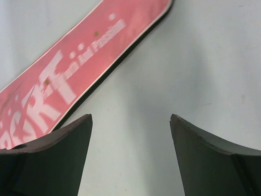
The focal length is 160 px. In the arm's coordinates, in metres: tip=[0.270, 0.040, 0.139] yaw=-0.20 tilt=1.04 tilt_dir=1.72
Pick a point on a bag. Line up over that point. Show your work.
Bag: pixel (81, 53)
Spot straight below the gripper: (171, 110)
Error right in the image ~ -0.168 m
Error up in the image ~ 0.113 m
Image right, in the arm's axes = (cos(yaw), sin(yaw)) = (cos(-0.20), sin(-0.20)) = (0.980, -0.199)
Image up, in the arm's axes = (-sin(yaw), cos(yaw)) = (0.199, 0.980)
Move = error right * image right + error up * image up = -0.168 * (0.980, -0.199) + 0.113 * (0.199, 0.980) = (-0.142, 0.144) m
Target = tip + move = (0.270, 0.040) + (-0.142, 0.144) = (0.128, 0.184) m
Distance to move = sqrt((-0.142)**2 + 0.144**2) = 0.202 m
Lined up to begin with (within 0.02 m)? 0.202 >= 0.02, so no
